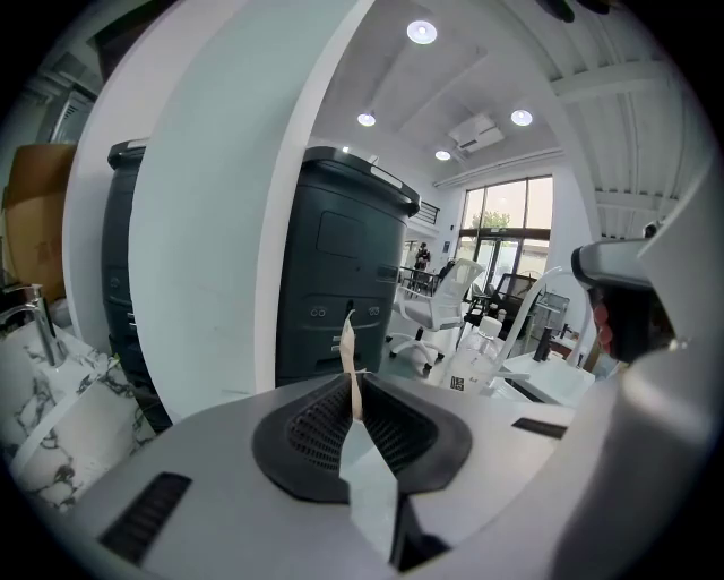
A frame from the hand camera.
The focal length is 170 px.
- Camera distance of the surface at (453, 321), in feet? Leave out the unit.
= 3.9
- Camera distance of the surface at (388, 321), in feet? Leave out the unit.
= 2.5
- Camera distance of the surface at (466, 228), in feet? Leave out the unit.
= 17.3
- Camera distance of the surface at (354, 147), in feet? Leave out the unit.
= 15.0
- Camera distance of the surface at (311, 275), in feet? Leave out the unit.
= 1.6
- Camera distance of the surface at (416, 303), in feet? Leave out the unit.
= 4.2
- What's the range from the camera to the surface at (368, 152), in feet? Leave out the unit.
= 15.3
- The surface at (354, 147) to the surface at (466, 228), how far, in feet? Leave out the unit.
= 15.3
